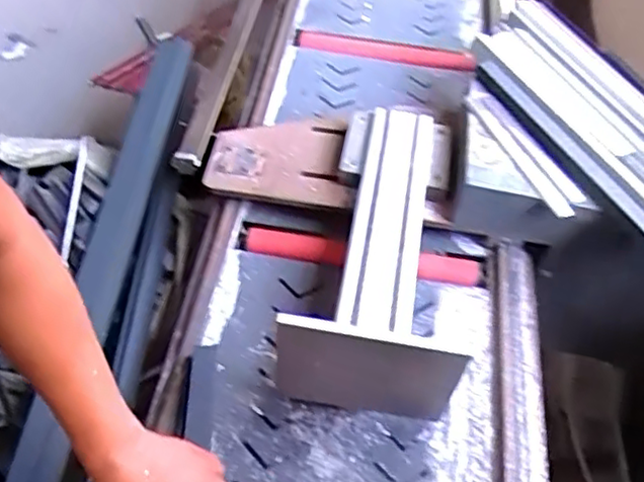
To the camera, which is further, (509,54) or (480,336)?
(509,54)

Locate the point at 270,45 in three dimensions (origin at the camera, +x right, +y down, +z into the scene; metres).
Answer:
(-0.087, -0.332, 1.147)

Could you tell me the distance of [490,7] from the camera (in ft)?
4.402

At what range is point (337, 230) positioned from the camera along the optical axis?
2.909 ft

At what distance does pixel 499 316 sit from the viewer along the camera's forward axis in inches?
32.98

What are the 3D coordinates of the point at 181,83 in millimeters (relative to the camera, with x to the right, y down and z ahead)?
(-225, -252, 1084)

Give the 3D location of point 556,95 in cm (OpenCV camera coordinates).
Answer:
(33.4, -20.7, 96.4)

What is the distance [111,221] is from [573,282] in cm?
64.7

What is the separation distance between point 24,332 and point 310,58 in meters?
0.793

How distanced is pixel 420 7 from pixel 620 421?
39.89 inches

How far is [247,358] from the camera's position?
78.3 cm

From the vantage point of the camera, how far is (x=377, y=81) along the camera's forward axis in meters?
1.141

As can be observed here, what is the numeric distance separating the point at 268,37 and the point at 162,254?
1.489ft

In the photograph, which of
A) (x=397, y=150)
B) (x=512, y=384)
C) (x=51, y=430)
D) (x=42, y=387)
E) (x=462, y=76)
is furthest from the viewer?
(x=462, y=76)

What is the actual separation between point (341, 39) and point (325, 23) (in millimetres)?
134

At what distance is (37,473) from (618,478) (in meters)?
1.170

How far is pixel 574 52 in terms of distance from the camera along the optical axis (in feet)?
3.175

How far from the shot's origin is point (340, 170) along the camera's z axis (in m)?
0.906

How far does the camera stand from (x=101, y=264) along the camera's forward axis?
93.5 cm

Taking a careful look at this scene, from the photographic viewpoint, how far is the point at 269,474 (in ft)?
2.295

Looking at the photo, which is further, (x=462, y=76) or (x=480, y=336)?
(x=462, y=76)

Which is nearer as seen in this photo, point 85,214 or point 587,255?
point 587,255

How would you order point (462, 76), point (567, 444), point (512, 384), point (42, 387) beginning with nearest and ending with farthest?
point (42, 387) → point (512, 384) → point (462, 76) → point (567, 444)
